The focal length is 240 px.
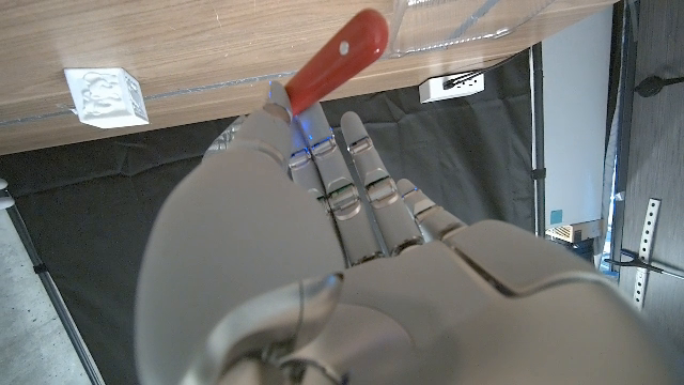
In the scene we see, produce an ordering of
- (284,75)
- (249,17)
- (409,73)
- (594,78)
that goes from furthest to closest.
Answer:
(594,78) → (409,73) → (284,75) → (249,17)

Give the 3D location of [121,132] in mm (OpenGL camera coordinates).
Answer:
(-568, 162, -626)

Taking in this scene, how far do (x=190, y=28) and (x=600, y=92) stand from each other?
1.924m

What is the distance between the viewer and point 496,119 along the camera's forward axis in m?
0.656

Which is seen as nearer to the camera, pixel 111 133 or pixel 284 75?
pixel 284 75

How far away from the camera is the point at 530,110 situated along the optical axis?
64.5cm

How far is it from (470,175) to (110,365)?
1.347 metres

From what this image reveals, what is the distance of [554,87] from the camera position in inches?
50.31

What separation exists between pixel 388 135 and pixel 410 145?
2.76 inches

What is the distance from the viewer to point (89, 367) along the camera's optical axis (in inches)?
33.26

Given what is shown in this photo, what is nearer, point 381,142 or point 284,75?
point 284,75

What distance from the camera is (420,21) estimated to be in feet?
0.953

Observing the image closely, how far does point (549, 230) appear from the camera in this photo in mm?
1544

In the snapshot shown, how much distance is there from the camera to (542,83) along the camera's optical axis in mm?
629

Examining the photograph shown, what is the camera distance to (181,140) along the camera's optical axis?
673 millimetres

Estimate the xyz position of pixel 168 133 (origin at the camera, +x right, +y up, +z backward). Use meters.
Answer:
(-0.475, 0.171, -0.670)

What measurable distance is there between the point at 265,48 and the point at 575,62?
172.3 centimetres

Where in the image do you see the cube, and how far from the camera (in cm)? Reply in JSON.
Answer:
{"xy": [104, 95], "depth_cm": 27.9}
